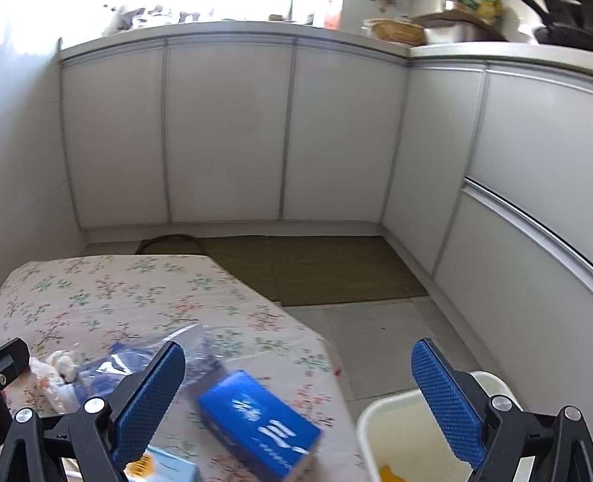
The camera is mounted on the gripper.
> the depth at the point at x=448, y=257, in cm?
71.7 centimeters
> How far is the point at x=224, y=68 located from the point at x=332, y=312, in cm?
79.1 centimeters
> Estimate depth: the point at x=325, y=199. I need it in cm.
103.6 centimeters
